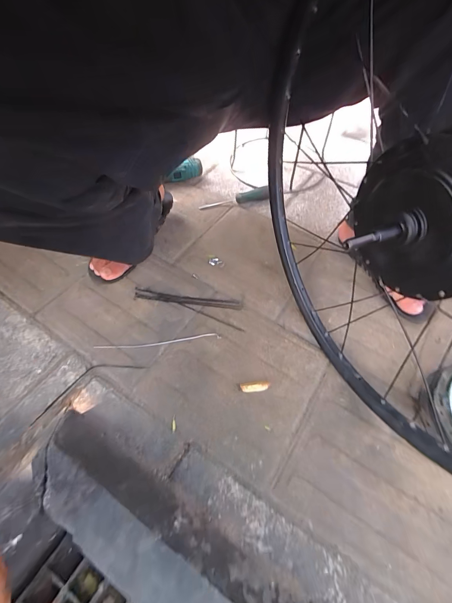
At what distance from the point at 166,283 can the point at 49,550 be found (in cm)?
44.1

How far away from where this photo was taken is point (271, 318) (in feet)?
1.804

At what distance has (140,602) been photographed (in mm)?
293

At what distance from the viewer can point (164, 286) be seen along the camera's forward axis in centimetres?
58.2

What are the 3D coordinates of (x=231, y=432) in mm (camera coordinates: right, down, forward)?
(8, 200, 433)

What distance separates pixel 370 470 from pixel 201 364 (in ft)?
0.970

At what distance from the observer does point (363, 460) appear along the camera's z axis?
0.412 meters

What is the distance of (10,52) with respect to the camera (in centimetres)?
21.1

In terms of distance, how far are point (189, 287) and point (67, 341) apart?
24.3 cm

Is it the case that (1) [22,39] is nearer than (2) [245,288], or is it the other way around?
(1) [22,39]

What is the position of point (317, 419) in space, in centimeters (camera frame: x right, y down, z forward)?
(14.3, 18.6, 44.6)

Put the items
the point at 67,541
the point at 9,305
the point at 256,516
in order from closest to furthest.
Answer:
the point at 256,516 → the point at 67,541 → the point at 9,305

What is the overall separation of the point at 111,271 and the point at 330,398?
46.2 centimetres

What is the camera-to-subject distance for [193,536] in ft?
1.111

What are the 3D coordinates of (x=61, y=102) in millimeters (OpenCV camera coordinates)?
(-141, -171, 243)

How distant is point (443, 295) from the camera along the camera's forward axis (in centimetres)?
27.0

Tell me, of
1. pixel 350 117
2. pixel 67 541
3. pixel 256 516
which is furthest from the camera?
pixel 350 117

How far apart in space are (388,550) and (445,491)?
0.119 metres

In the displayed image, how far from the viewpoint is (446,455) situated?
328mm

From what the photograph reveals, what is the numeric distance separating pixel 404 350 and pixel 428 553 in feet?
0.941

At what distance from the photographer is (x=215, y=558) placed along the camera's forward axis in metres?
0.329

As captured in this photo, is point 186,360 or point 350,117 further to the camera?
point 350,117

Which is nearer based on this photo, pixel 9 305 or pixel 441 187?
pixel 441 187
